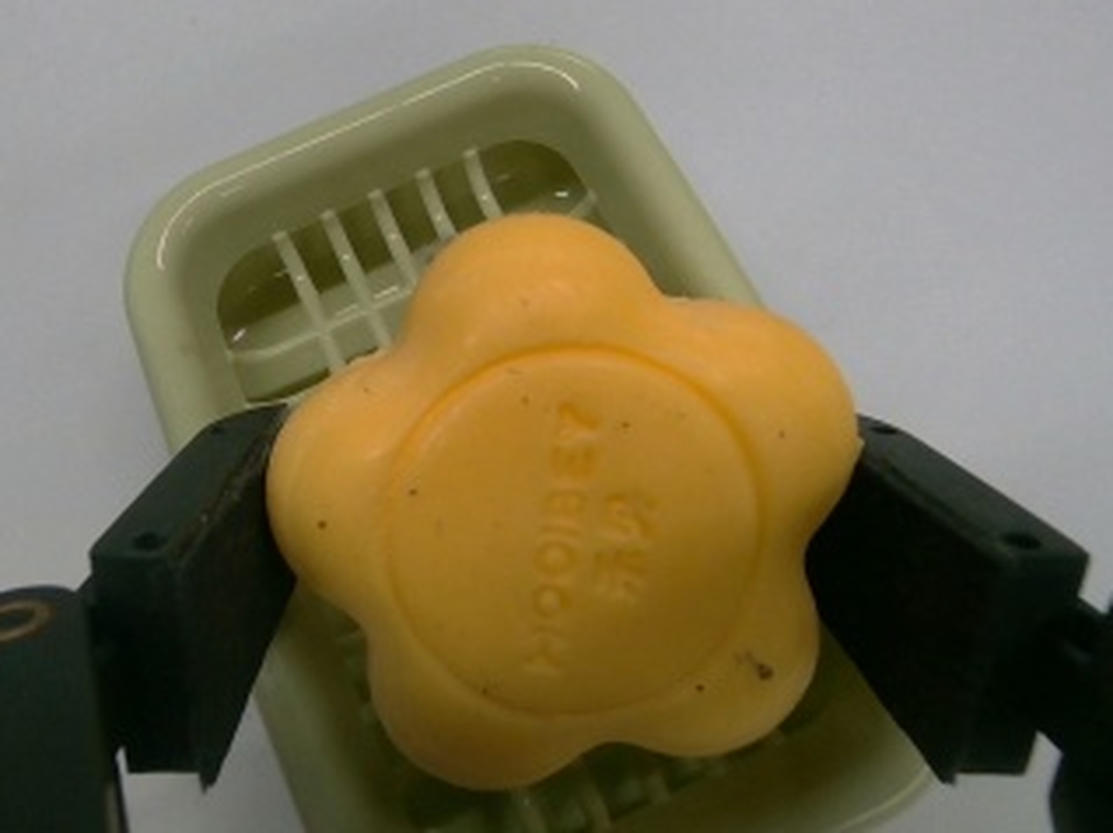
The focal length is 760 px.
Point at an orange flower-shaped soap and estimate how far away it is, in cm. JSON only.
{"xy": [558, 481], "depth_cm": 6.8}
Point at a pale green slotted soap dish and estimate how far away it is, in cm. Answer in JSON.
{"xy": [288, 243], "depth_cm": 12.8}
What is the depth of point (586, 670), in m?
0.071
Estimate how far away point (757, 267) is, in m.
0.143
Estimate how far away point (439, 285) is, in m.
0.073
